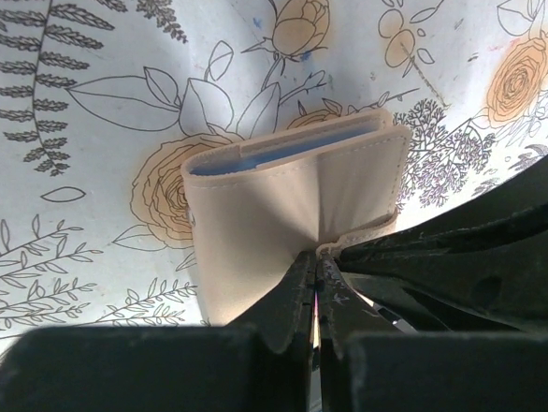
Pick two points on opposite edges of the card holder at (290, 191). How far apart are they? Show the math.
Real span ≈ 7.5 cm
Edges: (193, 242), (397, 191)
Apparent span = √((397 − 193)² + (242 − 191)²) = 210 px
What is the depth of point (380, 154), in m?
0.137
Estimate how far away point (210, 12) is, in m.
0.097
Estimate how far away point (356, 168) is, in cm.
13.5
